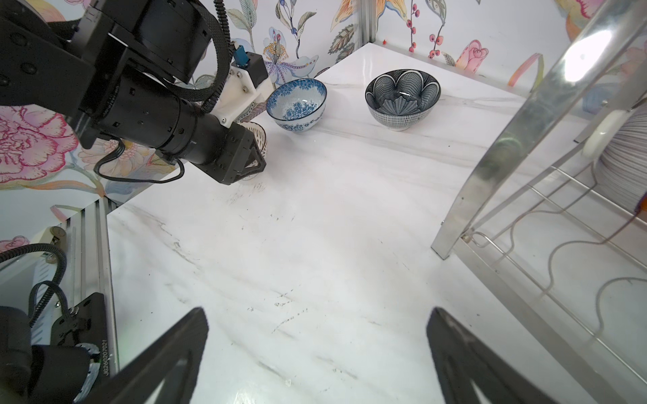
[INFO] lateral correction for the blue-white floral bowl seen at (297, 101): left
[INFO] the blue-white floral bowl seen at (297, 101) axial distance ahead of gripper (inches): 17.3
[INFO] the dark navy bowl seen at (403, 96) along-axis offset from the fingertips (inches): 14.9
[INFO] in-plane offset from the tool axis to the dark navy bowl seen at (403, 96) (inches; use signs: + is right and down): [6.5, -1.9]
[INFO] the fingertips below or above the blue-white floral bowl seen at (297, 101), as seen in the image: below
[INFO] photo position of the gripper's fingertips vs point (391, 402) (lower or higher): higher
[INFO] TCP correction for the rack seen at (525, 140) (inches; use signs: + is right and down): [5.5, -1.9]
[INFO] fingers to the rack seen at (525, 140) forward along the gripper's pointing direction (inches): 3.3
